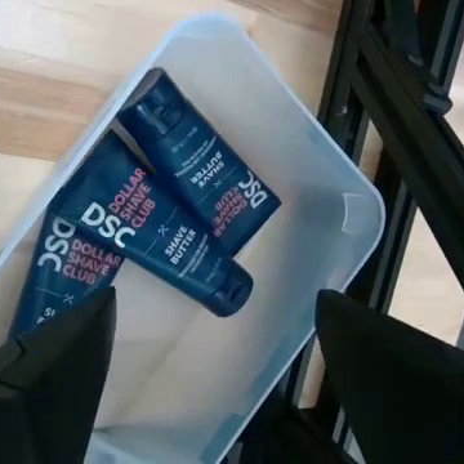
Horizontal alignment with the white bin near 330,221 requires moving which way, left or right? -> right
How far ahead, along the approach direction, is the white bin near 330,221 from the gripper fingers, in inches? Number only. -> 4.0
